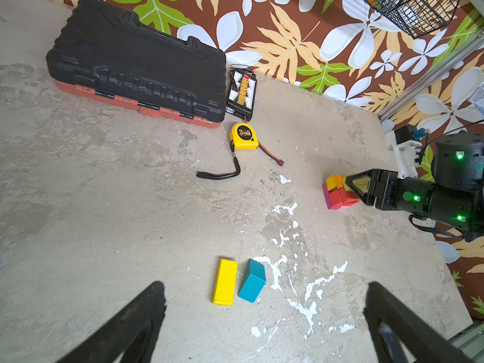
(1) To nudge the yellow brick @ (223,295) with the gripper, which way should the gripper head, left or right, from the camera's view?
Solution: left
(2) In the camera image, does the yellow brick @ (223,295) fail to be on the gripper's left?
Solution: no
